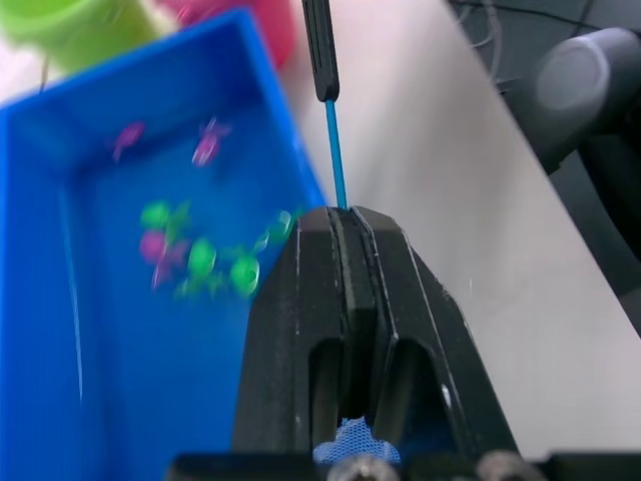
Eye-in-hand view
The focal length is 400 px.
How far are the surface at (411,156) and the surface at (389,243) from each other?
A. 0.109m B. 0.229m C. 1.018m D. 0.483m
B.
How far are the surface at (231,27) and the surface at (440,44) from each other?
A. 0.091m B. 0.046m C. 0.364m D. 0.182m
D.
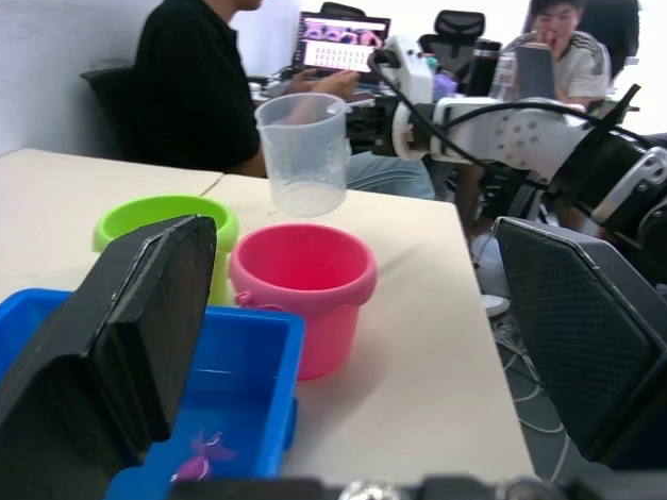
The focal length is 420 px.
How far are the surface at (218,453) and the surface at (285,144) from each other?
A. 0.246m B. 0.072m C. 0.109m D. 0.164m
A.
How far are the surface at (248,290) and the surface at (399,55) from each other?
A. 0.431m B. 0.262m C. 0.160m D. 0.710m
B.
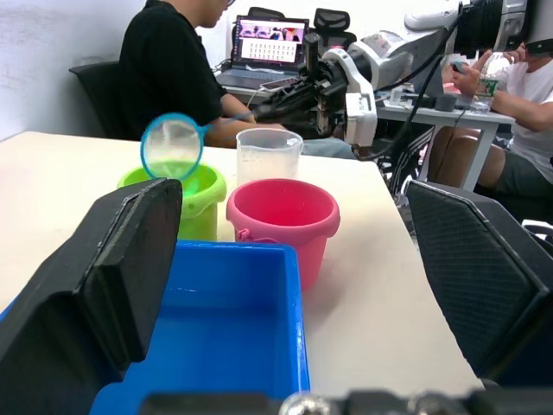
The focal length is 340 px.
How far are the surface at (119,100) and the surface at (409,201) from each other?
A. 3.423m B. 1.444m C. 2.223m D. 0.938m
D.
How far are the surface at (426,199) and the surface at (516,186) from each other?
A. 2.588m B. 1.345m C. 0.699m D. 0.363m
B.
